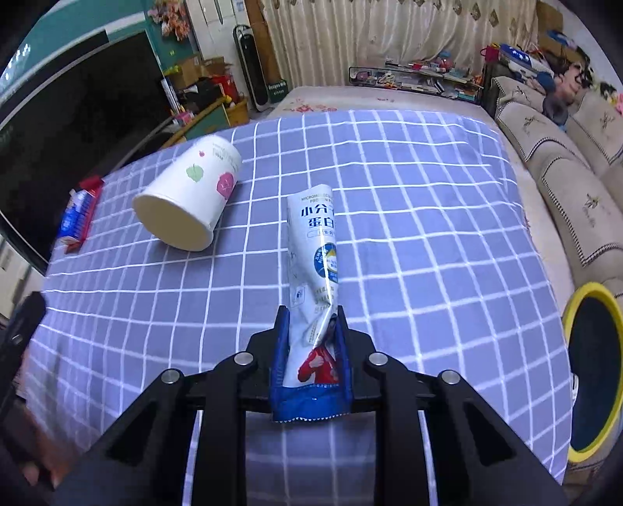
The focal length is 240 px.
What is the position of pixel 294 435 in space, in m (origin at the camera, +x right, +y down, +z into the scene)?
(-0.007, 0.091, 0.095)

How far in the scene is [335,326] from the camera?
99mm

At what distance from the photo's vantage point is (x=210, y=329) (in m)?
0.135

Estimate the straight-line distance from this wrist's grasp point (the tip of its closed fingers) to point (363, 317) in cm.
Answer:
2.9

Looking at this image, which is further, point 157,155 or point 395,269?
point 157,155

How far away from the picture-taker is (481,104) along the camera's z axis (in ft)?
4.481

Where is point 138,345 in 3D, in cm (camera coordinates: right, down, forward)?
(-12.4, 6.5, 13.2)

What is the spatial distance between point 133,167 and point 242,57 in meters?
1.979

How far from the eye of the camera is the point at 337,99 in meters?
1.564

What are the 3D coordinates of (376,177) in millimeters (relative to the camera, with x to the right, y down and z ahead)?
(54, -63, 183)

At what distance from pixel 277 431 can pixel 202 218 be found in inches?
5.40

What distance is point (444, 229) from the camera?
149mm

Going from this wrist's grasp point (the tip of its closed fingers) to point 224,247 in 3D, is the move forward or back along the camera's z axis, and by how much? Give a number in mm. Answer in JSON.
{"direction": "forward", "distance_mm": 40}

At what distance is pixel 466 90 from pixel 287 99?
1.600 meters

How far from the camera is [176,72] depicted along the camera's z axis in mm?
1156

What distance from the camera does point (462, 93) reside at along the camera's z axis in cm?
139.5

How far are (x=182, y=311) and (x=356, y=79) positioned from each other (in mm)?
2342

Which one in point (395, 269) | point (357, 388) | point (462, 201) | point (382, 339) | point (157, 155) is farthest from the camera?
point (157, 155)

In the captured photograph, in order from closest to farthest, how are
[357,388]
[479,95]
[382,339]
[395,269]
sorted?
1. [357,388]
2. [382,339]
3. [395,269]
4. [479,95]

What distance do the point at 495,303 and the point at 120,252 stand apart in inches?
12.52

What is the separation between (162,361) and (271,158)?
7.54 inches

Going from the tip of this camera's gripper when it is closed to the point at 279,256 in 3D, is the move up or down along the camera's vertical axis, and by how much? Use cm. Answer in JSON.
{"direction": "up", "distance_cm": 3.6}

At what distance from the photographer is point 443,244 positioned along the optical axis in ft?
0.468

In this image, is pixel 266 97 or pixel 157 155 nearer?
pixel 157 155

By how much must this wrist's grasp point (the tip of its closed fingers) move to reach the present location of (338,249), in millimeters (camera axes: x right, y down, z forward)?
(17, -40, 23)

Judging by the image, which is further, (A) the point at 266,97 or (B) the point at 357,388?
(A) the point at 266,97

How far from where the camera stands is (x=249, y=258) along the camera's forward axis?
16.0cm
